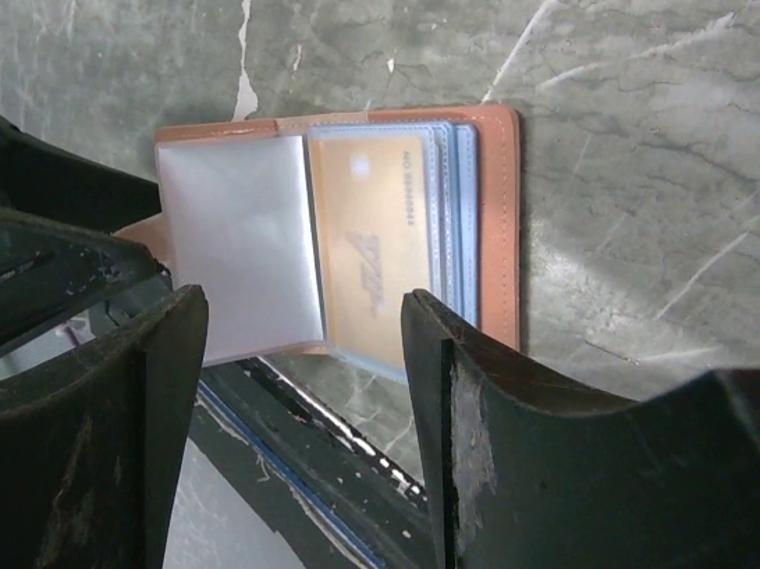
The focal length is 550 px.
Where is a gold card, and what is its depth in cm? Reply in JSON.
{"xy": [368, 182], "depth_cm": 19.4}
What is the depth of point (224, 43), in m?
0.255
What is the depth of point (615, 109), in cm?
14.3
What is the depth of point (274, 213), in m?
0.223
